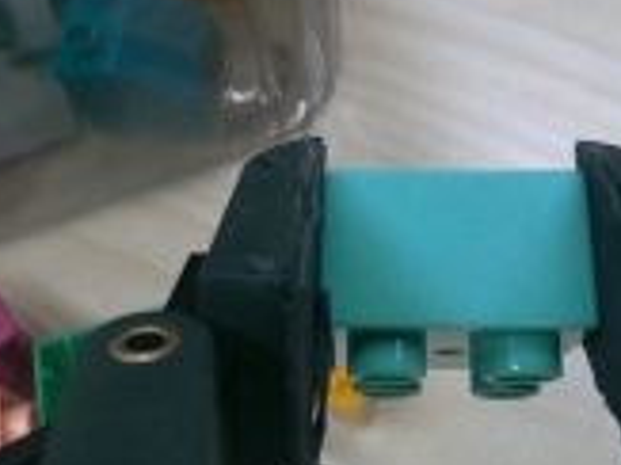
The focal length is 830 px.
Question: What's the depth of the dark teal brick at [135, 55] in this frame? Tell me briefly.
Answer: Measured from the camera, the dark teal brick at [135, 55] is 17.0 cm away.

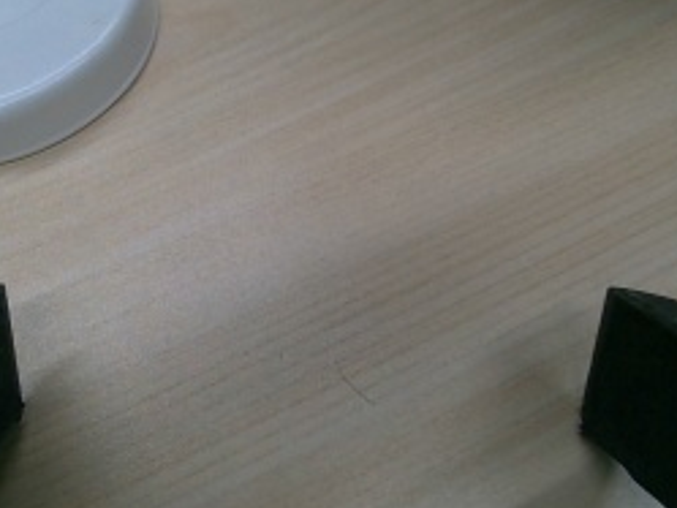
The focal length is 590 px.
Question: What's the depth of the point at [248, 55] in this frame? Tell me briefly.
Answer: Measured from the camera, the point at [248, 55] is 13.9 cm away.

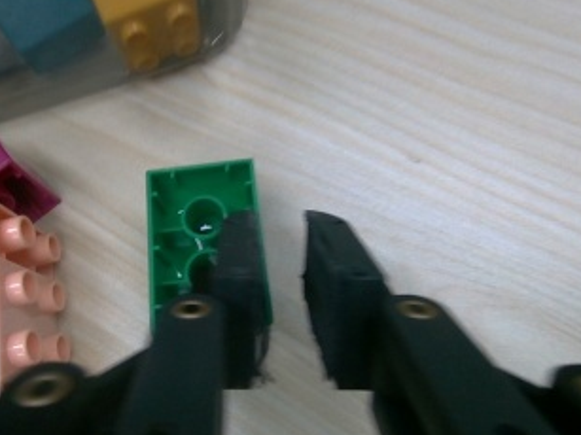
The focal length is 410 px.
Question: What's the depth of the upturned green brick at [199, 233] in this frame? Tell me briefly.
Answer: Measured from the camera, the upturned green brick at [199, 233] is 10.3 cm away.

